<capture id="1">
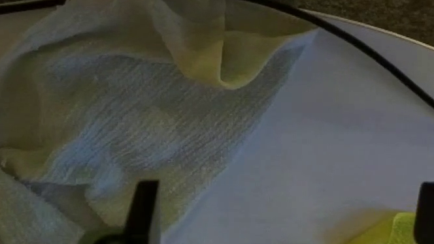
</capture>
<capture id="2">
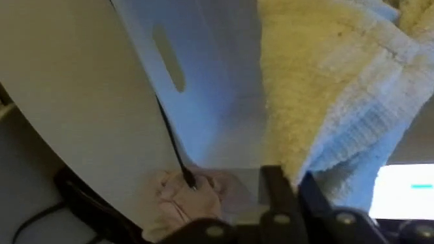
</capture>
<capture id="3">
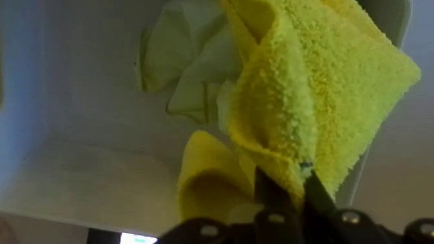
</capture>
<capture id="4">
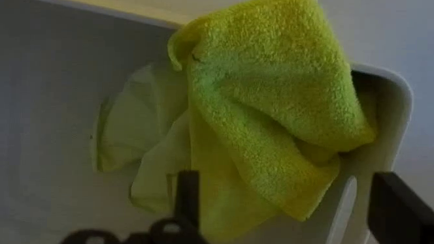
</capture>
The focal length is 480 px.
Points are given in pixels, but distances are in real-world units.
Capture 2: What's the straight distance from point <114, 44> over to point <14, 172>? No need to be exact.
The actual distance between point <114, 44> and point <14, 172> is close to 52cm.

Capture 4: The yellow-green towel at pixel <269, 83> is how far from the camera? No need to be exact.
Looking through the camera, the yellow-green towel at pixel <269, 83> is about 33cm away.

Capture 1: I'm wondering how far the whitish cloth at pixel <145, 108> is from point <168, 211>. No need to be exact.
A straight line from point <168, 211> to the whitish cloth at pixel <145, 108> would be 9cm long.

